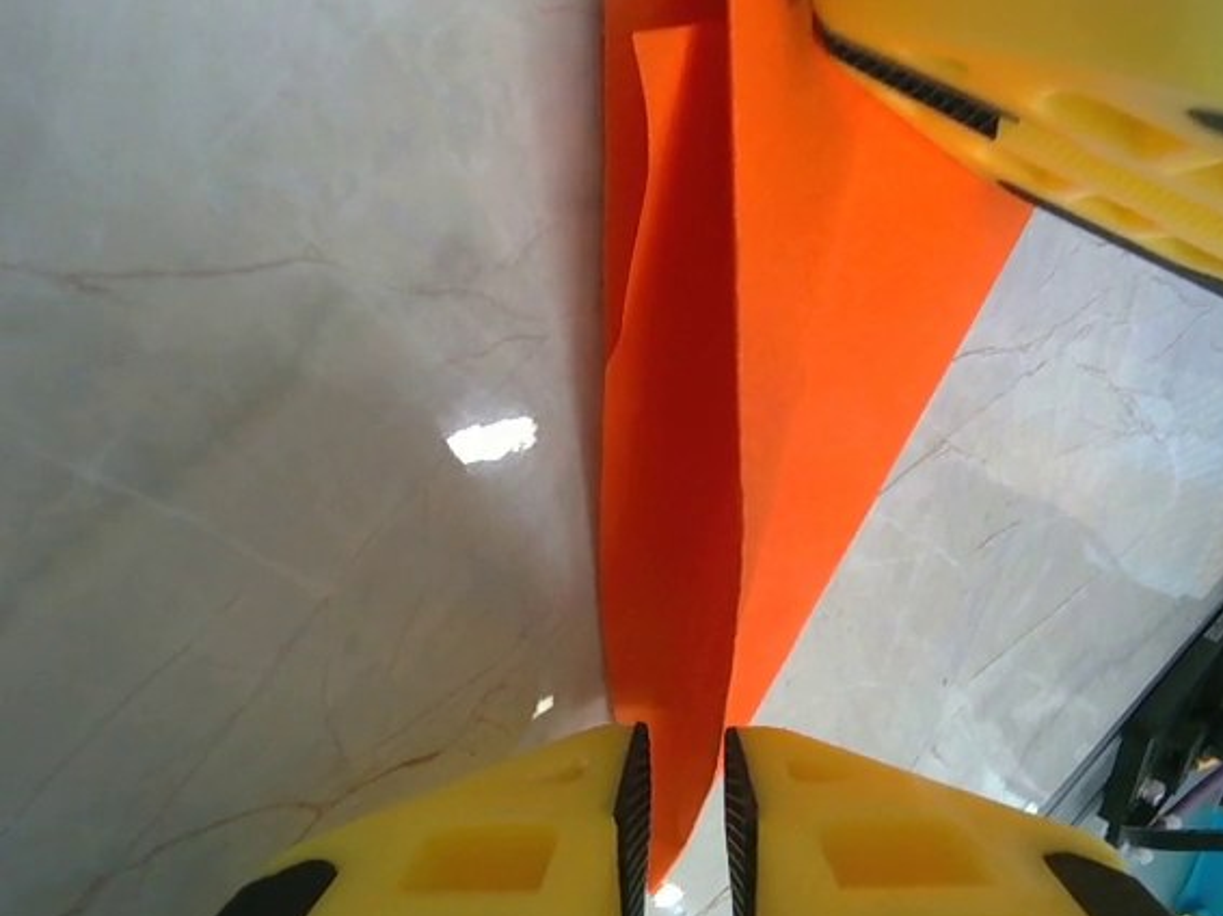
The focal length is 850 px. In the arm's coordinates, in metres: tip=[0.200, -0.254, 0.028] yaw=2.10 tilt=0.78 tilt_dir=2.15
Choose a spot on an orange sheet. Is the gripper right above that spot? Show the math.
Orange sheet: at (804, 260)
Going straight down, the gripper lands at: (618, 718)
Error right in the picture ≈ 0.028 m
Error up in the picture ≈ 0.051 m
Picture right, in the arm's axes = (cos(yaw), sin(yaw)) = (cos(2.10), sin(2.10)) = (-0.505, 0.863)
Picture up, in the arm's axes = (-sin(yaw), cos(yaw)) = (-0.863, -0.505)
Move = error right * picture right + error up * picture up = 0.028 * (-0.505, 0.863) + 0.051 * (-0.863, -0.505) = (-0.058, -0.002) m
Goal = tip + move = (0.200, -0.254) + (-0.058, -0.002) = (0.142, -0.256) m
Length of the move = sqrt((-0.058)^2 + (-0.002)^2) = 0.058 m
Lined up (within 0.02 m)? 0.058 >= 0.02, so no
